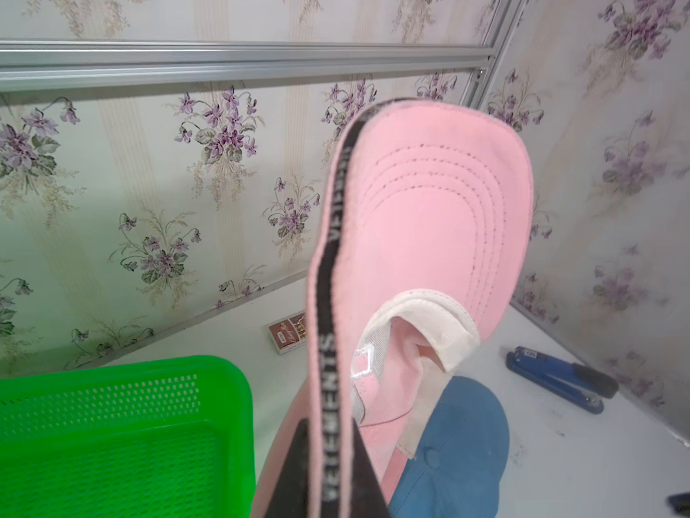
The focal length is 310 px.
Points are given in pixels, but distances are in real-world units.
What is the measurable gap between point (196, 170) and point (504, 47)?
0.643 m

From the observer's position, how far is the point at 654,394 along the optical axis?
64.8 centimetres

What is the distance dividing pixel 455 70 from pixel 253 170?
0.463 metres

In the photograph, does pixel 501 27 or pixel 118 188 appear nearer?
pixel 118 188

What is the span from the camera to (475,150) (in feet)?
0.425

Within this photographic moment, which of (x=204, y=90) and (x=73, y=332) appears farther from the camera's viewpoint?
(x=73, y=332)

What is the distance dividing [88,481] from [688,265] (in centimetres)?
93.4

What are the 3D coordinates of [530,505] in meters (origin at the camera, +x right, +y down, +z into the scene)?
(0.247, 0.308, 0.440)

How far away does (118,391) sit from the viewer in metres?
0.366

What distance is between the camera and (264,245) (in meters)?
0.587

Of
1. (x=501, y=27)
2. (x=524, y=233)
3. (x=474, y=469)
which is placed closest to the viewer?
(x=524, y=233)

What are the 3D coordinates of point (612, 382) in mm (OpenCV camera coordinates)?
(430, 185, 535)

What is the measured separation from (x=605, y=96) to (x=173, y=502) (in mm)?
872

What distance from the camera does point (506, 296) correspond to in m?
0.183

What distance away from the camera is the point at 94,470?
1.200 feet

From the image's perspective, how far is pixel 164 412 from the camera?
402 millimetres

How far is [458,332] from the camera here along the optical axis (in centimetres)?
18.6

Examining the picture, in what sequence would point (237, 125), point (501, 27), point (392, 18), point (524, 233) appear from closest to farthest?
point (524, 233)
point (237, 125)
point (392, 18)
point (501, 27)

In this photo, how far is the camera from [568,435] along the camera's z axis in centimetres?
52.2

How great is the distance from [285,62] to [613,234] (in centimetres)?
65.6

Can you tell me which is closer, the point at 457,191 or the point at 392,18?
the point at 457,191

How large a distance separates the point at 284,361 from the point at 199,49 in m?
0.415

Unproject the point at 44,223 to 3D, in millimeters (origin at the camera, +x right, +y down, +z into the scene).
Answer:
(-353, -39, 349)
